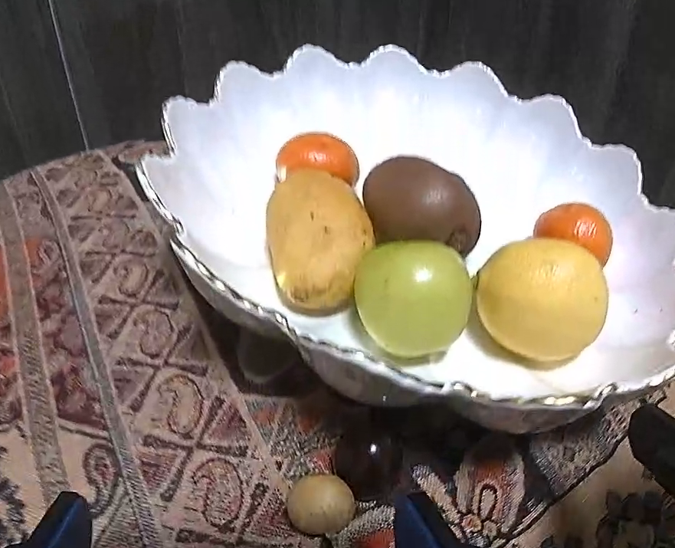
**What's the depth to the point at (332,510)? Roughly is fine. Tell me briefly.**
The depth of the point at (332,510) is 0.14 metres.

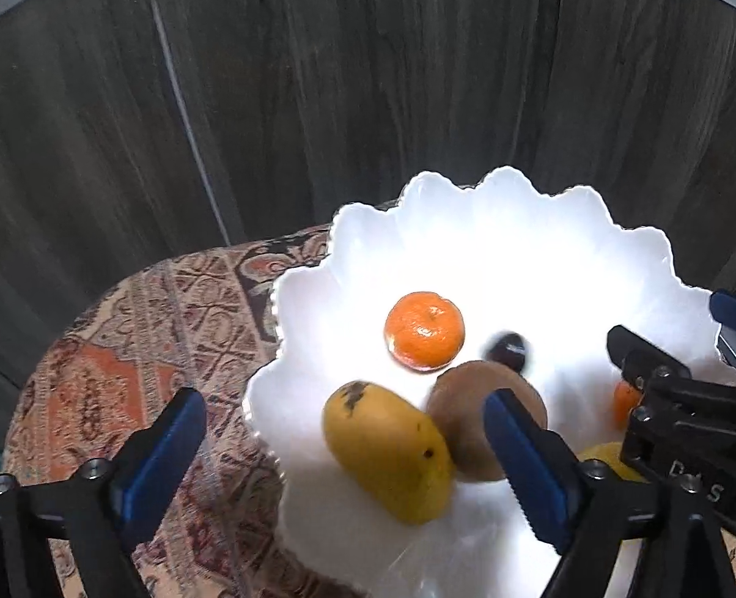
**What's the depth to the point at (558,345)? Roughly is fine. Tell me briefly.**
The depth of the point at (558,345) is 0.23 metres.

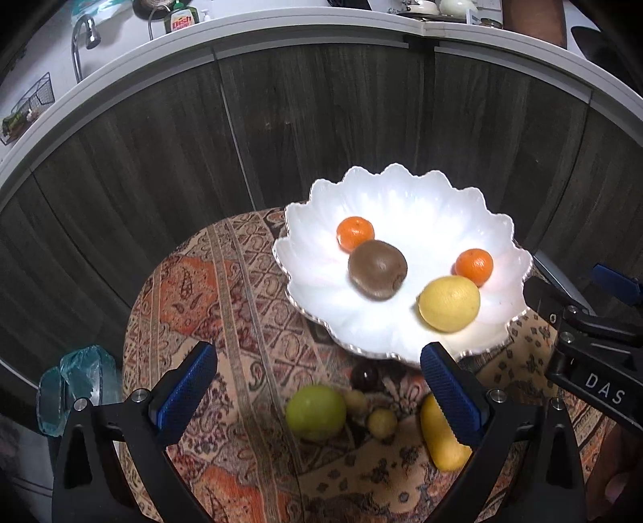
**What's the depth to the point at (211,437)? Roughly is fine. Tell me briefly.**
The depth of the point at (211,437) is 0.18 metres.

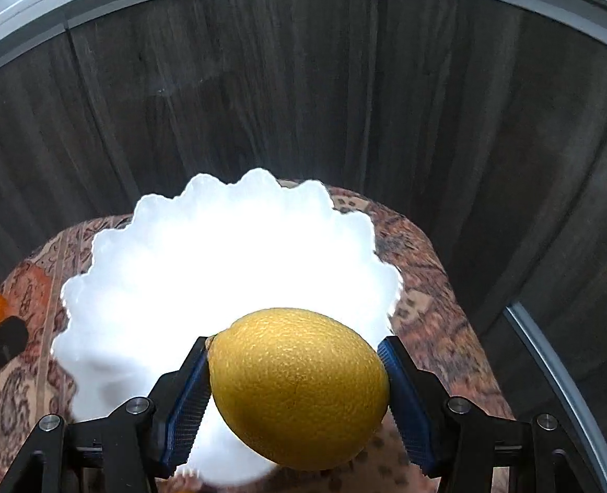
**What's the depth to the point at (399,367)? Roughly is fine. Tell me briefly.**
The depth of the point at (399,367) is 0.09 metres.

